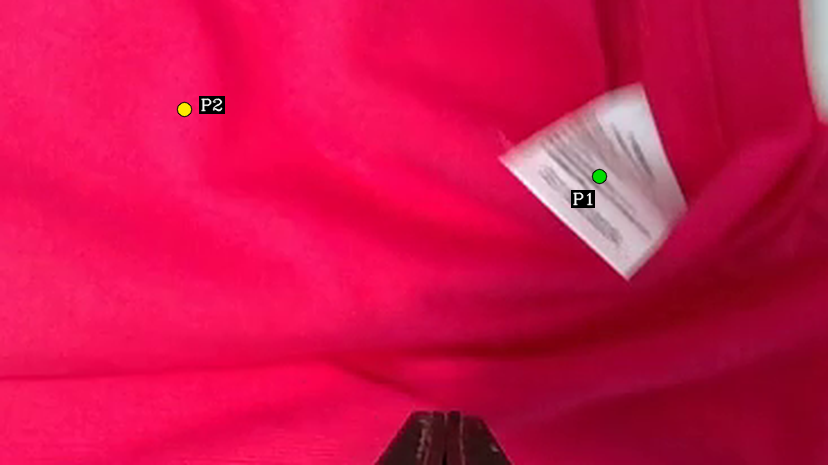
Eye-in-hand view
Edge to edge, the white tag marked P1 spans 2.8 centimeters.
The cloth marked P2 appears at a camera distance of 16.9 centimeters.
